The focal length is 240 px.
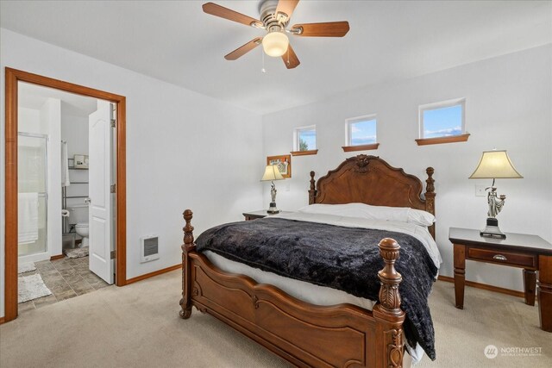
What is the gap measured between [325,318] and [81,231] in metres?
4.69

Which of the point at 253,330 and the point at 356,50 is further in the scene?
the point at 356,50

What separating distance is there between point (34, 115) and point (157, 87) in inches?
112

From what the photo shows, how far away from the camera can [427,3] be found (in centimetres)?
185

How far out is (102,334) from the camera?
1.97 meters

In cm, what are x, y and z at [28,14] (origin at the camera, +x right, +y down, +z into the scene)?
(-200, -137, 197)

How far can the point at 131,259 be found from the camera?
9.77 feet

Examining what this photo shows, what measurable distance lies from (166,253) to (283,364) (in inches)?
90.4

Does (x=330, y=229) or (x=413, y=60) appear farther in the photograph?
(x=413, y=60)

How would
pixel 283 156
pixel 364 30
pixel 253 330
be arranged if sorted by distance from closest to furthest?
pixel 253 330 < pixel 364 30 < pixel 283 156

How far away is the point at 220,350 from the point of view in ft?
5.84

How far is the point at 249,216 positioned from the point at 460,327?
287cm

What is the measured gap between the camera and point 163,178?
3293 millimetres

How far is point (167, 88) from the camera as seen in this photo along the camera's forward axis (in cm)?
334

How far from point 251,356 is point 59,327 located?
1.69m

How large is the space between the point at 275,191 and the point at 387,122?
205 cm

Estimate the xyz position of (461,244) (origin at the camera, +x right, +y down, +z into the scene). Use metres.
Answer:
(1.72, 0.56, 2.27)

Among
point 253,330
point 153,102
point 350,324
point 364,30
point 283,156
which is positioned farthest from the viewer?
point 283,156

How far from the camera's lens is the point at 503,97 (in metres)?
2.61

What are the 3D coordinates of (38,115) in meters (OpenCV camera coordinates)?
(-4.19, -1.22, 4.31)

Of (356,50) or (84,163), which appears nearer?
(356,50)

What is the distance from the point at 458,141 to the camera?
284 cm

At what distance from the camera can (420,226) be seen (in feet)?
8.55
